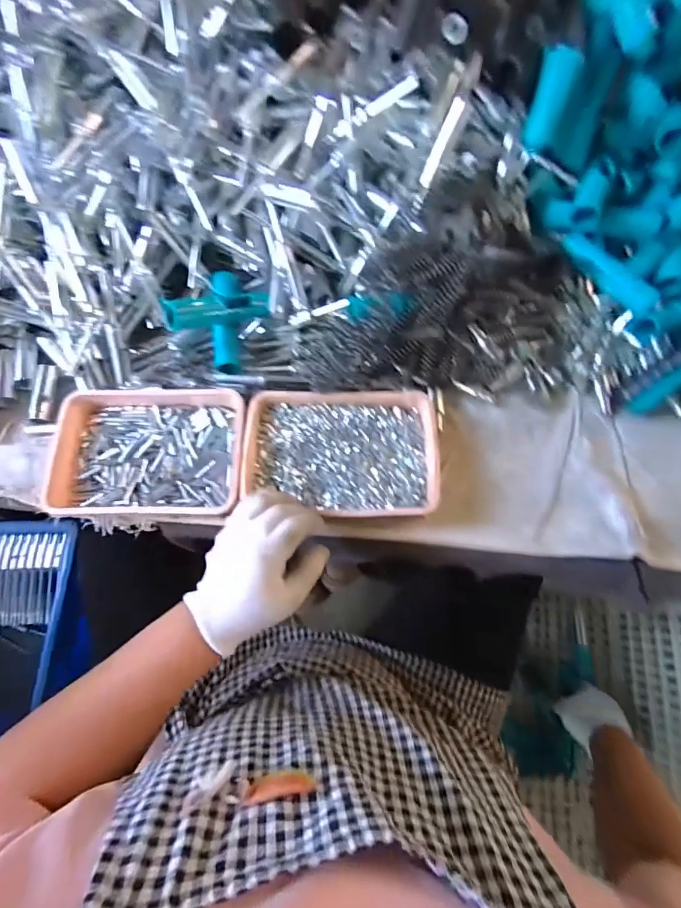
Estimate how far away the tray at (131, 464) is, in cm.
46.7
